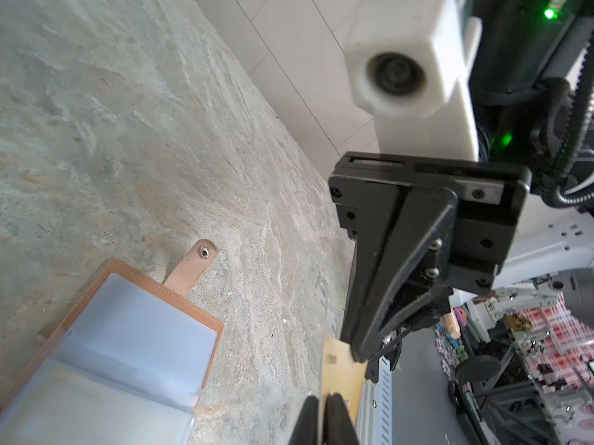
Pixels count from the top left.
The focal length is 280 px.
Q: Depth check: is the point at (170,213) in front of the point at (271,18) from the camera's point of view? Answer yes or no.
A: Yes
Q: Depth check: is the point at (167,286) in front of the point at (346,398) from the camera's point of view? Answer yes or no.
A: No
Q: Depth check: is the point at (15,17) in front of the point at (241,421) from the camera's point of view? Answer yes or no.
A: No
Q: Distance of the point at (212,85) relative to the point at (15,17)? Tell me briefly.
A: Straight line: 230 mm.
Q: Estimate, in the real 3D scene, the distance from the point at (241,421) to the point at (271,18). Tell me briefly.
A: Approximately 673 mm.
